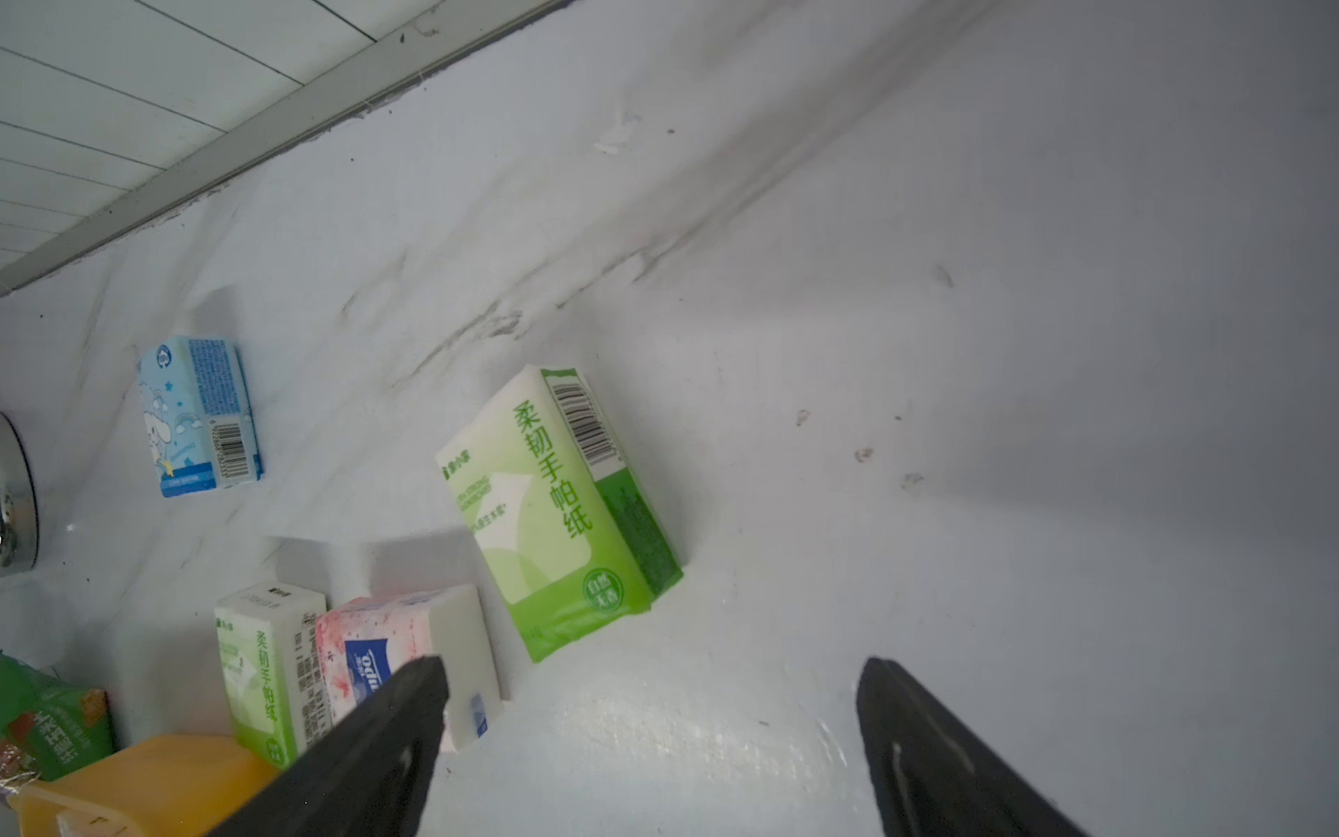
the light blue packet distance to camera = 23.2 cm
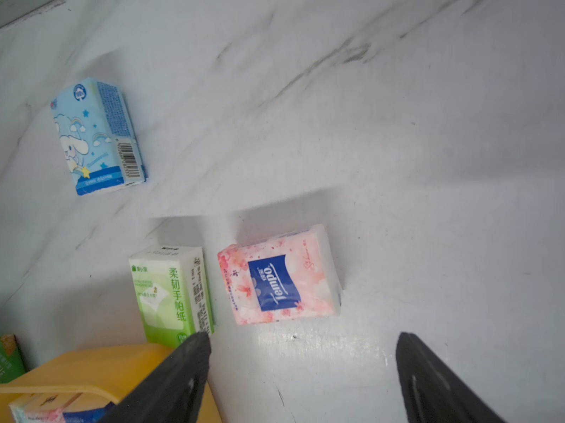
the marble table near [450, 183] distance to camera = 13.8 cm
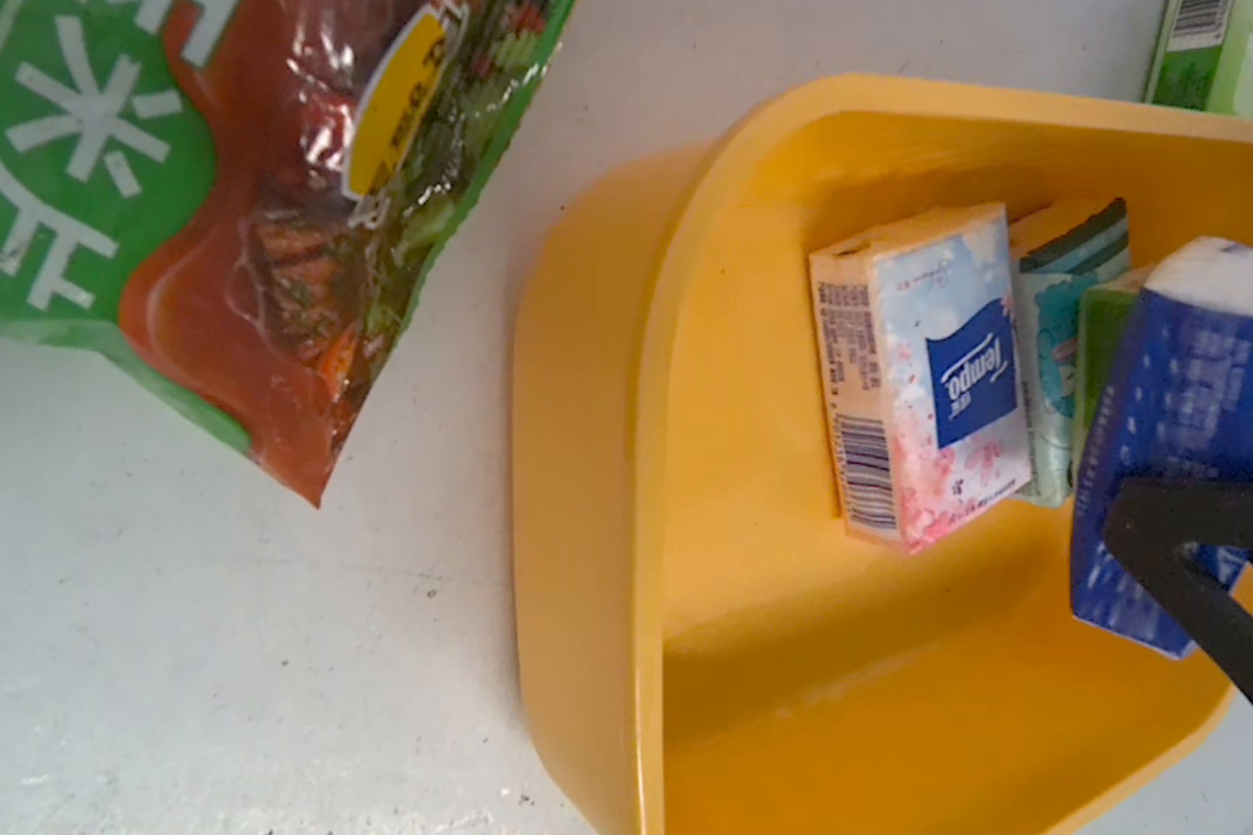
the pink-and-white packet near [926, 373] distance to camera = 23.5 cm
